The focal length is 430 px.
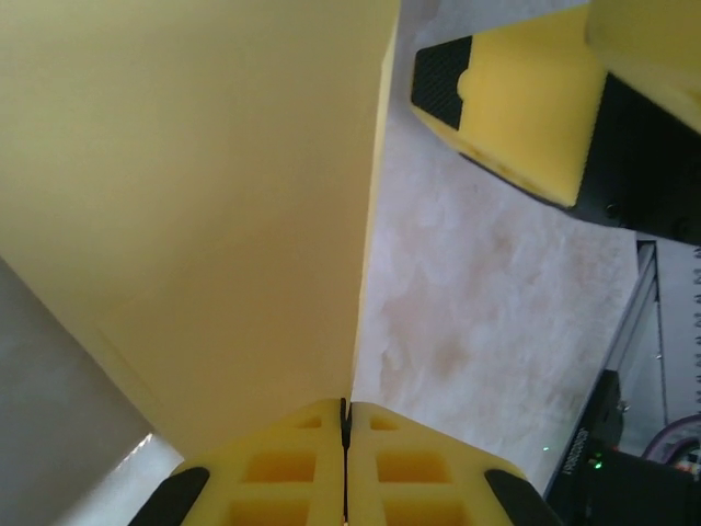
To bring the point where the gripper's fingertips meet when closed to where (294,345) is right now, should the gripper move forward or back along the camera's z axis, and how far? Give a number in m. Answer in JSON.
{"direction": "forward", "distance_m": 0.031}

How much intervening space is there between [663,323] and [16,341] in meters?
0.642

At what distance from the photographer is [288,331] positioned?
123mm

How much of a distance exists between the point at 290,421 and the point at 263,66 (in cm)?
9.0

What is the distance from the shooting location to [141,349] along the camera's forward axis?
96 millimetres

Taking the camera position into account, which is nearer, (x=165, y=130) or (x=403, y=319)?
(x=165, y=130)

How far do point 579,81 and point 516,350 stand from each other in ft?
0.516

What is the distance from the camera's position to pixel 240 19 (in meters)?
0.110

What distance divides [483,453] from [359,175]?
96 millimetres

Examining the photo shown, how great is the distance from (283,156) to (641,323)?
48.5 cm

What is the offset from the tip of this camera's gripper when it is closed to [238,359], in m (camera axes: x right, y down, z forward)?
(-0.028, -0.010, 0.019)

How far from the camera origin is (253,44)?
113 millimetres

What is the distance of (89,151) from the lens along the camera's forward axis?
0.288 ft

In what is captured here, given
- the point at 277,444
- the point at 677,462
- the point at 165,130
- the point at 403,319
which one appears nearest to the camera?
the point at 277,444

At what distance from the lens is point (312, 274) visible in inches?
5.09

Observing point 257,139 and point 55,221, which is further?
point 257,139

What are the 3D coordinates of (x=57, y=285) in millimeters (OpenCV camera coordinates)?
(-57, 4, 85)

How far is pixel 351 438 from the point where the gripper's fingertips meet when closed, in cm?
2.2

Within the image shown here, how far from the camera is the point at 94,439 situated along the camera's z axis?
0.090 m

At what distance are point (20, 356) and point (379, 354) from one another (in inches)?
4.17

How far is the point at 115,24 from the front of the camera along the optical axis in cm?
9.0

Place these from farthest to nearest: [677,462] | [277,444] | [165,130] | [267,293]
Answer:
[677,462] → [267,293] → [165,130] → [277,444]

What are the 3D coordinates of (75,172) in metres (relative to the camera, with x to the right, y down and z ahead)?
(-0.054, -0.019, 0.086)

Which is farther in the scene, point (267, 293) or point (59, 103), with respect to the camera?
point (267, 293)

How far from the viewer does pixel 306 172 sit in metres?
0.127

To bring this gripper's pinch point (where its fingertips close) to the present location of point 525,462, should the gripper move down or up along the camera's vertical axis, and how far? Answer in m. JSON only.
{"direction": "down", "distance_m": 0.082}

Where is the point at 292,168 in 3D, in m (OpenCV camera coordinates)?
(-0.014, -0.028, 0.123)
